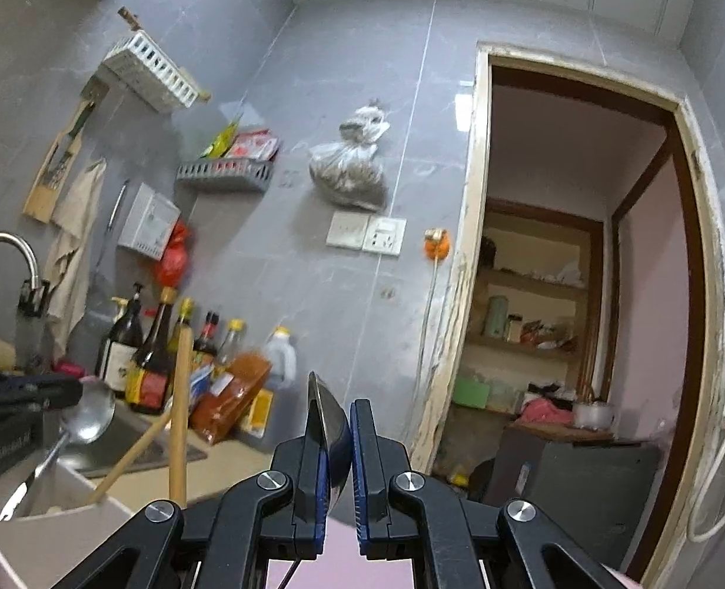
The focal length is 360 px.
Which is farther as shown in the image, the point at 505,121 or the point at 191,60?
the point at 505,121

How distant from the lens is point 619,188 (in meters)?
1.648

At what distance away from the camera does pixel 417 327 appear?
2.450 ft

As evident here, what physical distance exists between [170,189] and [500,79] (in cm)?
109.0

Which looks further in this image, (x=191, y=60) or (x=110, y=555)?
(x=191, y=60)

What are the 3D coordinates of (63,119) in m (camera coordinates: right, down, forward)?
(-0.621, -0.390, 0.502)

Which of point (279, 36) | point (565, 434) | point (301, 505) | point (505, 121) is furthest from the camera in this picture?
point (505, 121)

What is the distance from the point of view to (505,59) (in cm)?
90.8

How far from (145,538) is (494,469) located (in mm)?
1566

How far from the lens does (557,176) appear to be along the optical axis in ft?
6.345

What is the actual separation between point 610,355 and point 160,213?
2.028 metres

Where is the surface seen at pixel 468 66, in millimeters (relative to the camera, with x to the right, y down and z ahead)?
(327, -684, 896)

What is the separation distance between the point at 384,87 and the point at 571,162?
1.443 metres

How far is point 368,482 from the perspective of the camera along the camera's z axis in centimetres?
8.1

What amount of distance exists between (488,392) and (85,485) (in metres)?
1.880

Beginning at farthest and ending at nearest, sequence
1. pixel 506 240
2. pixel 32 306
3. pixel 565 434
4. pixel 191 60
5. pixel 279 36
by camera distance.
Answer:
pixel 506 240, pixel 279 36, pixel 565 434, pixel 191 60, pixel 32 306

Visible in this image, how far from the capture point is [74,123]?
1.739 ft

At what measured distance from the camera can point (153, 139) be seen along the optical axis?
30.51 inches

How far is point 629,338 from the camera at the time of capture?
139.1cm

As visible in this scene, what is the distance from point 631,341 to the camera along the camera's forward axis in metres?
1.363

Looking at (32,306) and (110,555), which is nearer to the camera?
(110,555)

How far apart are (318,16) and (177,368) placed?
149.4cm

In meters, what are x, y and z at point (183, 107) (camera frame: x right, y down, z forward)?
(-0.426, -0.468, 0.722)
